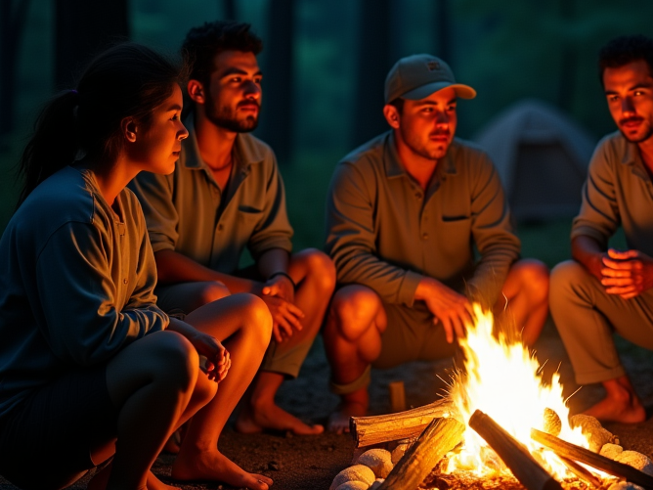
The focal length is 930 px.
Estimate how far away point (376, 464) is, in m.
3.69
